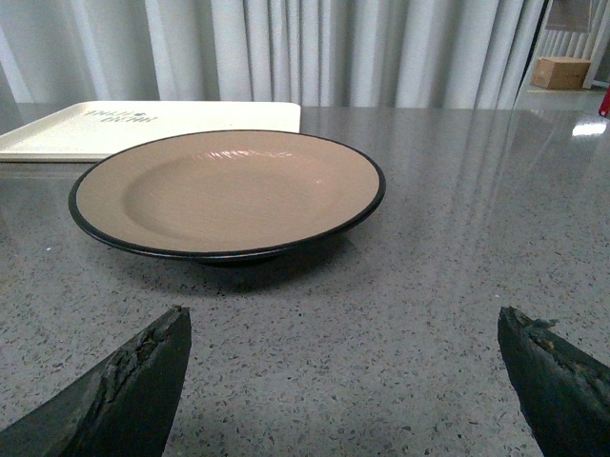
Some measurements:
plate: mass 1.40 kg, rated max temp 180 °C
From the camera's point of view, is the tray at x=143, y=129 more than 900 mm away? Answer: no
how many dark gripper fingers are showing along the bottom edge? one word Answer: Two
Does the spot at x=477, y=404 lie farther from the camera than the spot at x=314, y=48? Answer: no
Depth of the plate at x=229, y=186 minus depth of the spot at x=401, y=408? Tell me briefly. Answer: Looks like 162 mm.
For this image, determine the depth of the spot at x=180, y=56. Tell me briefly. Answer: Its depth is about 663 mm.
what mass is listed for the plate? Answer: The plate's listed mass is 1.40 kg.
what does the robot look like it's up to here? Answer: It seems to be approaching the table with its gripper open, maybe to pick up or place something at the plate, though the exact task isn't clear.
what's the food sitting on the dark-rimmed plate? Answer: There's no food on it, the plate is empty.
